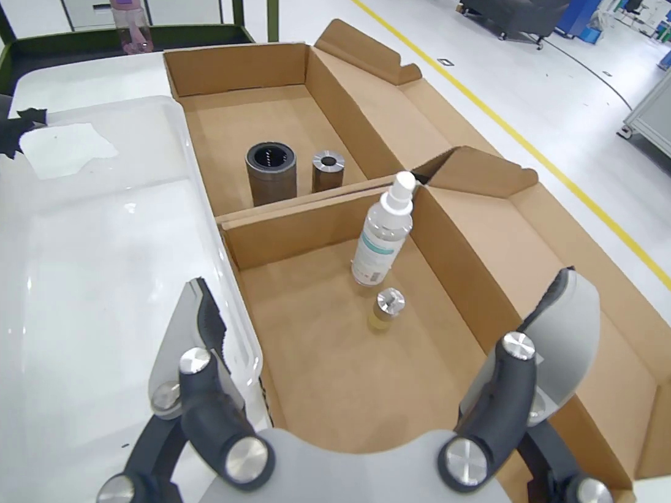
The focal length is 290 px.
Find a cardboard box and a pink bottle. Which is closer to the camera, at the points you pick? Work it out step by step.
Cardboard box: pixel (490, 241), depth ≈ 32.4 cm
Pink bottle: pixel (125, 0), depth ≈ 61.8 cm
Compare the depths: 32.4 < 61.8
Closer: cardboard box
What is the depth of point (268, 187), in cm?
30.4
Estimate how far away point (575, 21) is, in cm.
364.9
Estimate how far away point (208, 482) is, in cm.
21.3
